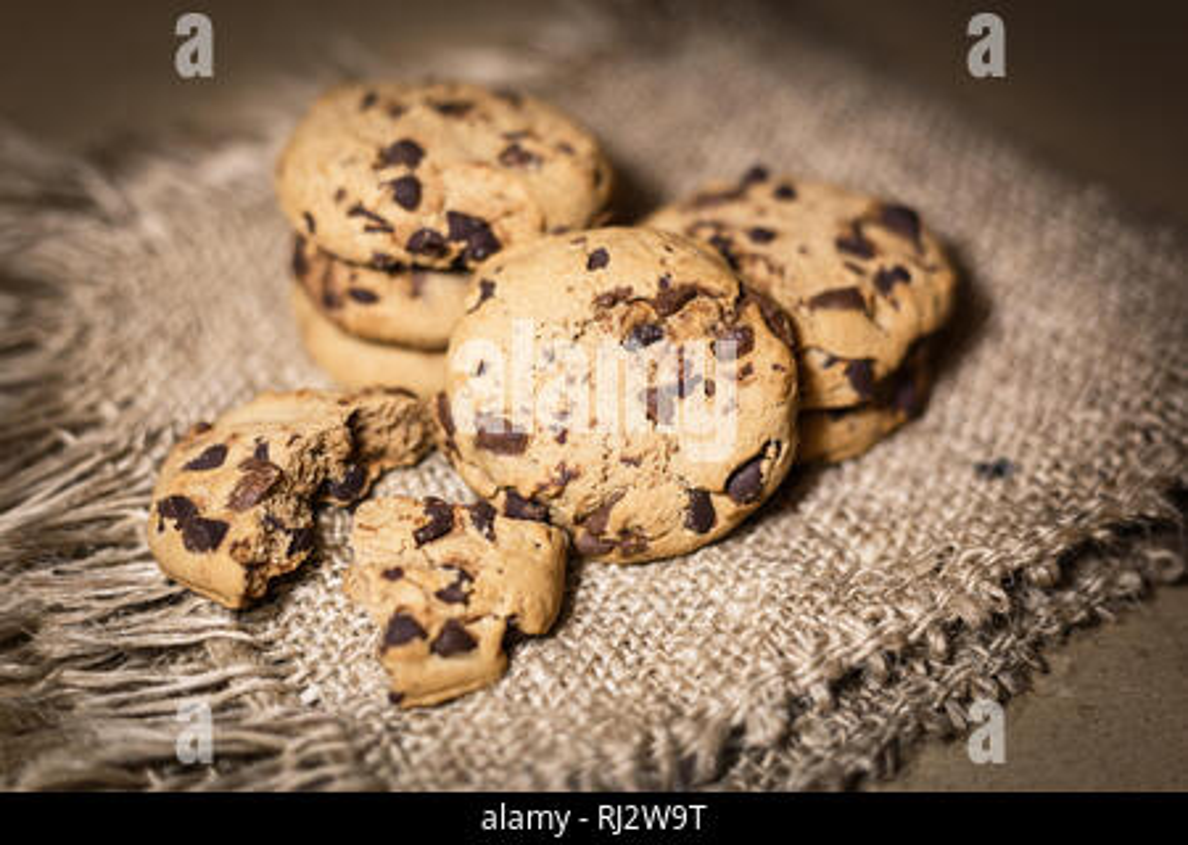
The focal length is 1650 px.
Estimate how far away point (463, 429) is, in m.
0.30
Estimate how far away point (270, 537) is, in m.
0.29
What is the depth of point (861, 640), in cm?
29.3
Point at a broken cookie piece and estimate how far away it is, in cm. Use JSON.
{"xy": [273, 484], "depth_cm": 29.5}
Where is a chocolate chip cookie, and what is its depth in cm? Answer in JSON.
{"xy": [621, 392], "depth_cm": 29.6}
